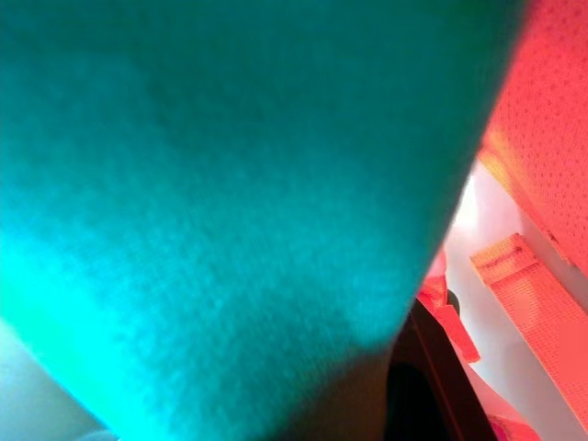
how far apart point 333,277 and point 435,346
(Unit: centimeters)
=> about 2.7 cm
how far apart point 59,176 and point 55,115
(Unit: centimeters)
=> about 0.8 cm
how far apart point 83,52 and point 426,364
(Unit: centimeters)
=> about 6.9 cm
How far from the camera would you say point 55,115 is? (Unit: centimeters)
=> about 4.4 cm
